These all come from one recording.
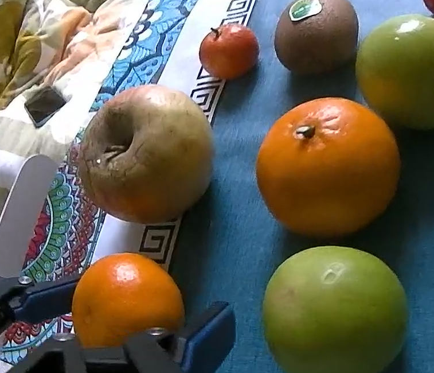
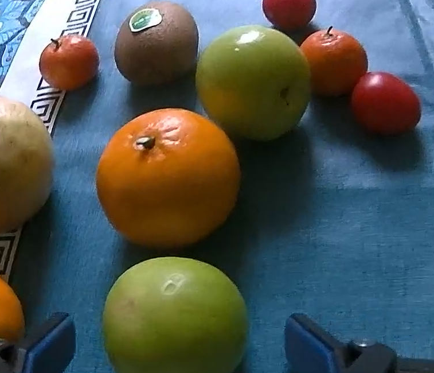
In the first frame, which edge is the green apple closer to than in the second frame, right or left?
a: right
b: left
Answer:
a: right
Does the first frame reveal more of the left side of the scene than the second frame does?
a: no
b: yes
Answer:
b: yes
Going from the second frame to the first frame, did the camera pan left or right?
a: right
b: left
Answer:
b: left
